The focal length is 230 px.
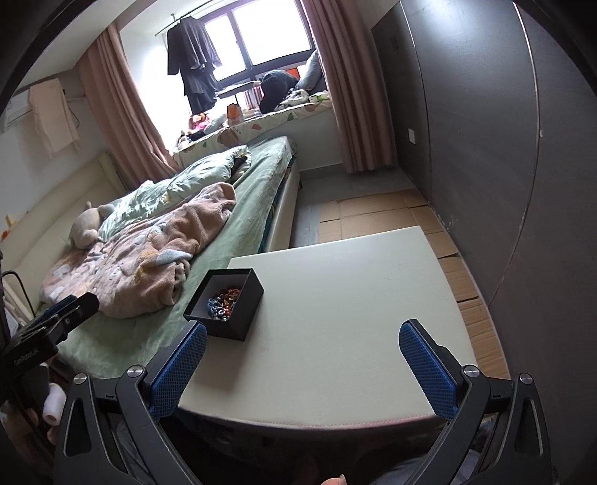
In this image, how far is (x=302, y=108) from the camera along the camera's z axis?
4.899 ft

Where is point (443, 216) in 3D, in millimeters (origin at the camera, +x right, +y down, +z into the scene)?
(728, -206, 1010)

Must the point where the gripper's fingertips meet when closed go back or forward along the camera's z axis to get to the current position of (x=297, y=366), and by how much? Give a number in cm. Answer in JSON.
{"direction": "forward", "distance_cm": 16.9}

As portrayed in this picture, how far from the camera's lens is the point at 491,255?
0.597 m

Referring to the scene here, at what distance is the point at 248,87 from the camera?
1.474 meters

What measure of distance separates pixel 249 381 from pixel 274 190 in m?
0.891

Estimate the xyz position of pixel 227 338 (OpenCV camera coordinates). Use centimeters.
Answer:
(-12.8, 14.1, 36.4)

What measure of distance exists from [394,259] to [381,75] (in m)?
1.600

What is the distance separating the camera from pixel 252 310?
0.388 m

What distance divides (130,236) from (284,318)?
0.873 meters

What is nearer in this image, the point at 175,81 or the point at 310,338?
the point at 310,338

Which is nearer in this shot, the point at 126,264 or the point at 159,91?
the point at 126,264

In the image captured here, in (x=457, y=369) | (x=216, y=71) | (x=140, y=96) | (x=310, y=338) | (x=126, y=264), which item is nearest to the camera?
(x=457, y=369)

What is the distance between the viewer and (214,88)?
1.797m

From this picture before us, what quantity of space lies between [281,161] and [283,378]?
1169mm

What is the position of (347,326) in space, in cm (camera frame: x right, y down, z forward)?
(6.8, 10.3, 32.5)

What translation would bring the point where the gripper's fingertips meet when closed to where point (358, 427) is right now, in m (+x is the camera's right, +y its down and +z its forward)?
(0.065, 0.161, 0.077)

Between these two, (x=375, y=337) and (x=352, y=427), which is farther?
(x=375, y=337)

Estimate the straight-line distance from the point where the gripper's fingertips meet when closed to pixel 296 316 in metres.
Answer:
0.246

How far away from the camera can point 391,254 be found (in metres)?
0.404

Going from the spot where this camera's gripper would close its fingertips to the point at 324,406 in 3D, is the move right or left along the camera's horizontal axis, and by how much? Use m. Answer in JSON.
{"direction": "right", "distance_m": 0.027}

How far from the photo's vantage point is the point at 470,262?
2.540 ft

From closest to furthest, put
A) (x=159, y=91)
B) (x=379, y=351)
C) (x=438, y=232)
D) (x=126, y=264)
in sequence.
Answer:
(x=379, y=351) < (x=126, y=264) < (x=438, y=232) < (x=159, y=91)

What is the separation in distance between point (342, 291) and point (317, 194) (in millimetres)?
1376

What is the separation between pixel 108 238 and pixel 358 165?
5.865 ft

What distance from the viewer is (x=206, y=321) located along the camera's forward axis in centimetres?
33.9

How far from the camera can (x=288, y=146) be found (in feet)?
4.887
